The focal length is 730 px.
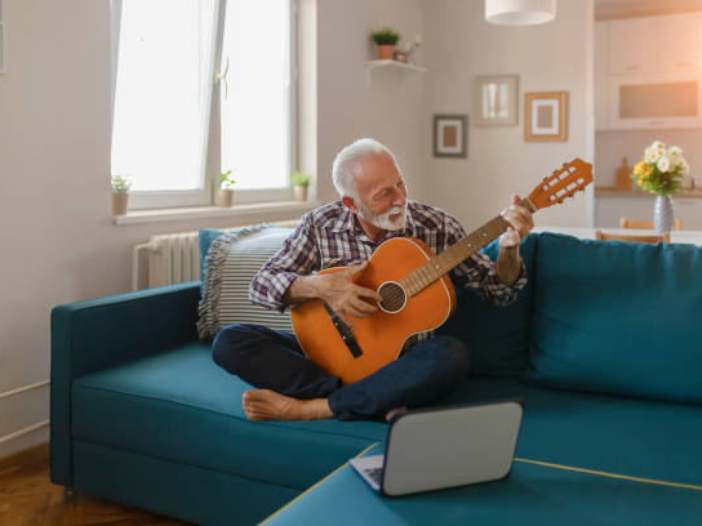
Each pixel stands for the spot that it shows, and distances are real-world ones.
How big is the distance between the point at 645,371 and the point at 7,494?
2.03 m

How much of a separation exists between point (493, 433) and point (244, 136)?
3.12 metres

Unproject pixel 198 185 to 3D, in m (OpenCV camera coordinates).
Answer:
(-0.78, -0.40, 3.73)

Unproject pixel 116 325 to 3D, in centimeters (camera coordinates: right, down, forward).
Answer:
(-76, 20, 236)

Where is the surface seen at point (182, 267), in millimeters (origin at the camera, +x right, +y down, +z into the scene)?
(-740, 20, 3206)

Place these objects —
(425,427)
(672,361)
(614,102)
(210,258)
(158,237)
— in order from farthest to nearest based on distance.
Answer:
(614,102), (158,237), (210,258), (672,361), (425,427)

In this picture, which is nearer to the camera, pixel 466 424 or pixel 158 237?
pixel 466 424

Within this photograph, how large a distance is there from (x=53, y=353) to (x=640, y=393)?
1.71 metres

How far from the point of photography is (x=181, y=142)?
11.9 ft

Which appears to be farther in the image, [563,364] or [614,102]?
[614,102]

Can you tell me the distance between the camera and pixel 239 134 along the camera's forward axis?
4.06m

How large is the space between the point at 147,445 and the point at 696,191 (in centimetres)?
552

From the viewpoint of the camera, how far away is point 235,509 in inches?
75.9

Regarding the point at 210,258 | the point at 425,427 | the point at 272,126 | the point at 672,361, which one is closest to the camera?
the point at 425,427

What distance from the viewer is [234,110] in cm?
401

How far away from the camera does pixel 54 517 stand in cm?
223

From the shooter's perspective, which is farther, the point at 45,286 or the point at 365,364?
the point at 45,286

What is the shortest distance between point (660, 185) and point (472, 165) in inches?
93.3

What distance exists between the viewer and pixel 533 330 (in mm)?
2119

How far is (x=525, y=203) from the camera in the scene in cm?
188

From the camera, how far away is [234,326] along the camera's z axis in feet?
6.90

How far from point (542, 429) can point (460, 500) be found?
1.88 ft

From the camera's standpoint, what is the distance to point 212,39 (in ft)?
12.4
